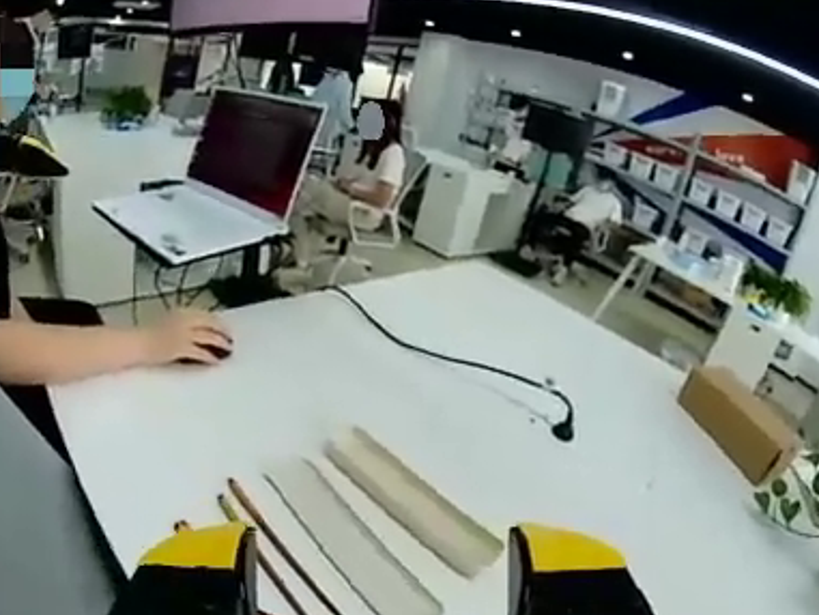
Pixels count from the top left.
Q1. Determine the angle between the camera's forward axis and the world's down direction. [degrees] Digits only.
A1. 66

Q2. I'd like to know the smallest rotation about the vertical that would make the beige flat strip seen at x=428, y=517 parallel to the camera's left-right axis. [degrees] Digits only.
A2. 40

